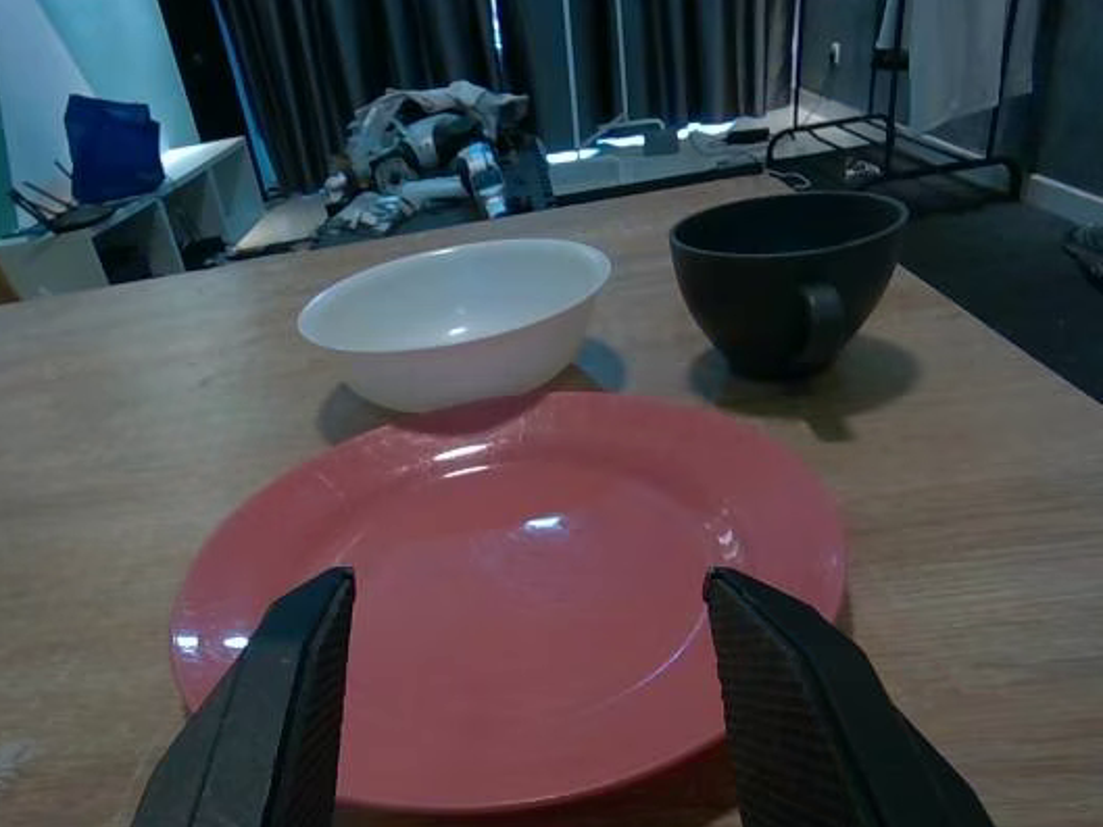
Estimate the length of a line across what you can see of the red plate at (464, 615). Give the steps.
Actual span ≈ 20.3 cm
Endpoints: (174, 671), (844, 543)
Apparent span = √((844 − 174)² + (671 − 543)²) = 682 px
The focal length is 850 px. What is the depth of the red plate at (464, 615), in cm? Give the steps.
Distance from the camera = focal length × actual span ÷ apparent span = 850 × 20.3 ÷ 682 = 25.3 cm
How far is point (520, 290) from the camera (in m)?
0.459
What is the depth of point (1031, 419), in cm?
31.2
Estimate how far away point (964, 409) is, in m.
0.326
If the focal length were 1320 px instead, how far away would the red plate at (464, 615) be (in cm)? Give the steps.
Distance from the camera = focal length × actual span ÷ apparent span = 1320 × 20.3 ÷ 682 = 39.3 cm
